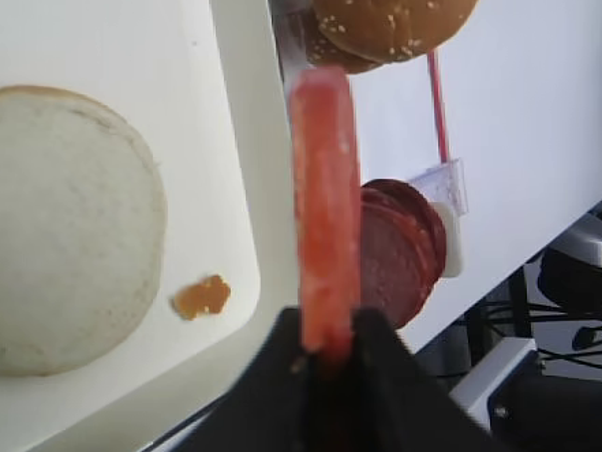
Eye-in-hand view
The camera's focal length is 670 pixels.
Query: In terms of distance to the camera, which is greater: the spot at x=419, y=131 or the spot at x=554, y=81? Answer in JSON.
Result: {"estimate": "spot at x=554, y=81"}
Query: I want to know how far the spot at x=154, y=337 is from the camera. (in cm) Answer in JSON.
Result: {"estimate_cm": 25.4}
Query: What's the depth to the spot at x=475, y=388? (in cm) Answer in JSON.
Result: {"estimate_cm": 42.9}
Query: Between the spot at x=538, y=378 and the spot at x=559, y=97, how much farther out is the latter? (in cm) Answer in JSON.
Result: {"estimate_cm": 17.0}
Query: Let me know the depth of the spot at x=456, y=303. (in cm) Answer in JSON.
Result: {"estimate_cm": 44.5}
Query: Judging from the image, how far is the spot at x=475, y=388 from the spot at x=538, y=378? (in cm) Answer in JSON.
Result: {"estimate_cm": 4.8}
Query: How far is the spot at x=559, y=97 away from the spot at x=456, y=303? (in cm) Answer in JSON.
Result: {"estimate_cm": 27.7}
